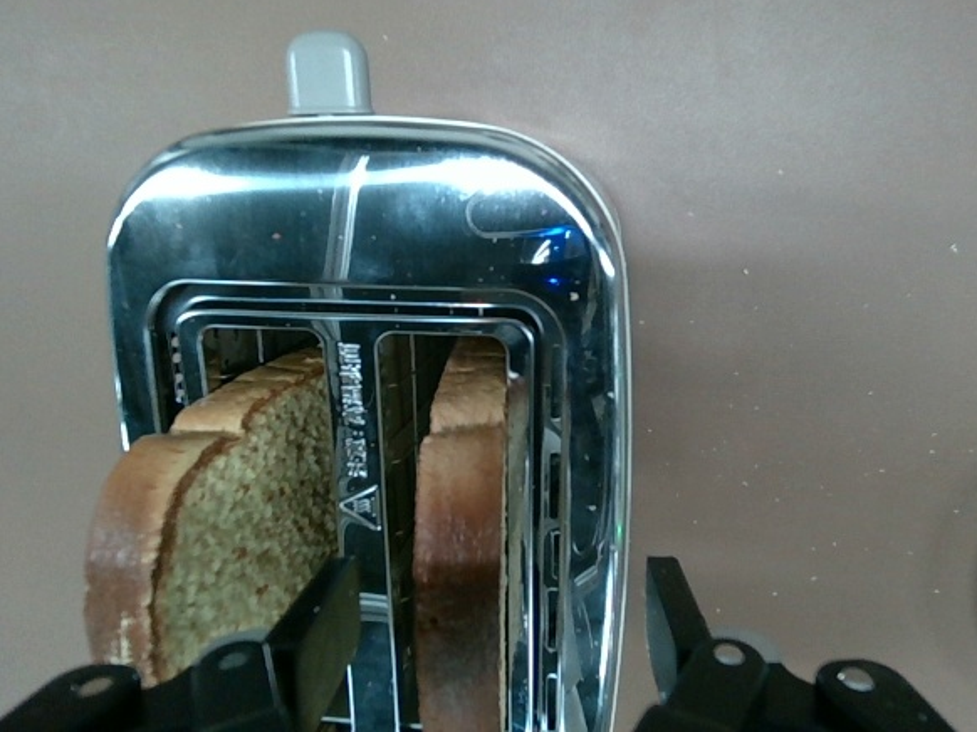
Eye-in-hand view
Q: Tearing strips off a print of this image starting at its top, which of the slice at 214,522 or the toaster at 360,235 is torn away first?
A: The toaster
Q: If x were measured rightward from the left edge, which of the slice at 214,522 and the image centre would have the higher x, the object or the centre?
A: The centre
